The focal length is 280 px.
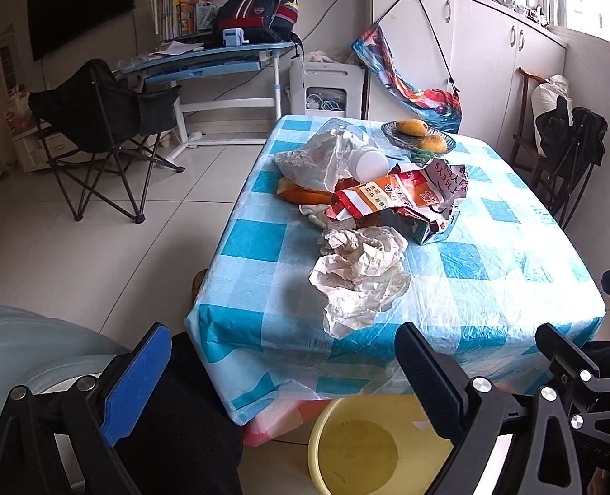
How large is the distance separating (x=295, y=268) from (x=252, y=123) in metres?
1.489

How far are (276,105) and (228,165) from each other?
394mm

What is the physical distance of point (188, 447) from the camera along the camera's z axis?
0.609 feet

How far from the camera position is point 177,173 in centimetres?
123.3

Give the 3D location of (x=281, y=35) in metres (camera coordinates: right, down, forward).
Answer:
(-0.072, -0.860, 0.884)

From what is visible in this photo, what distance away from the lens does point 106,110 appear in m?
0.663

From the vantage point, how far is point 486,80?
0.990 m

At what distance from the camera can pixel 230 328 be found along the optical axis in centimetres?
20.5

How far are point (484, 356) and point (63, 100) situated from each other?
1.240m

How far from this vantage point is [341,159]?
0.883ft

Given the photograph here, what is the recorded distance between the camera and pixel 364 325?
18.1 cm

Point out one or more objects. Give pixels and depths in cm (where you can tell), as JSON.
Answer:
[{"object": "clear plastic bag", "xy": [319, 157]}, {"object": "torn red-orange snack bag", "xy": [401, 198], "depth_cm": 23.7}, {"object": "white cup", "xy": [369, 164], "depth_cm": 25.9}, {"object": "black folding chair", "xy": [102, 135], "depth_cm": 71.2}, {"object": "blue-and-white checked table", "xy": [487, 297], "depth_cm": 22.1}, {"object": "yellow basin", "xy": [356, 464], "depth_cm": 41.8}]

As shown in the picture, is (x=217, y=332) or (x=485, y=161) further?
(x=485, y=161)

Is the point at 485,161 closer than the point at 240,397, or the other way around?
the point at 240,397

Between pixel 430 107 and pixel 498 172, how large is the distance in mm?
886

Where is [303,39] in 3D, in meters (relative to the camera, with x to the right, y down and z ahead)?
(0.017, -1.101, 1.173)

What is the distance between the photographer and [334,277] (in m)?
0.212

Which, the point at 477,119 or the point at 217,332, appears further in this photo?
the point at 477,119
